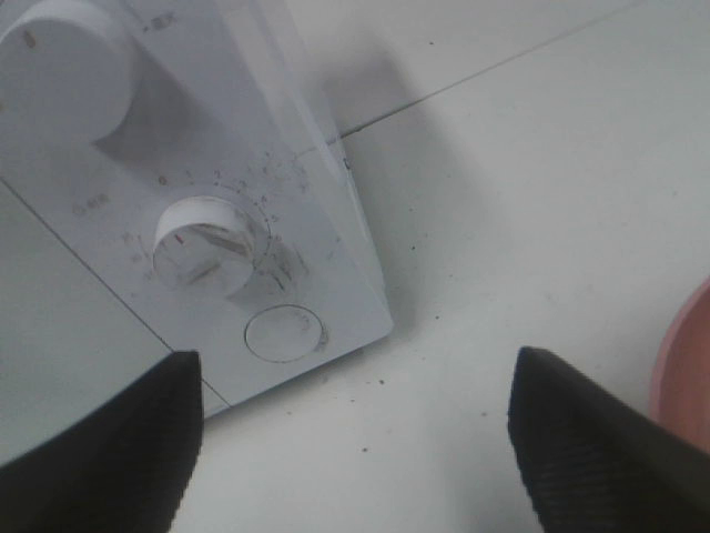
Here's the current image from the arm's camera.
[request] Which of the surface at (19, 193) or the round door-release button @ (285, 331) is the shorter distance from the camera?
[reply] the surface at (19, 193)
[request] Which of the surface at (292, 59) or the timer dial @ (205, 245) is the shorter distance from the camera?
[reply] the timer dial @ (205, 245)
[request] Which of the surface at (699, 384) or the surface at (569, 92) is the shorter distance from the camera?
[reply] the surface at (699, 384)
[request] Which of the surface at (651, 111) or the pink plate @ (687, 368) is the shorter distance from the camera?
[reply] the pink plate @ (687, 368)
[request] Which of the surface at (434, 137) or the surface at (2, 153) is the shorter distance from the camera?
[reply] the surface at (2, 153)
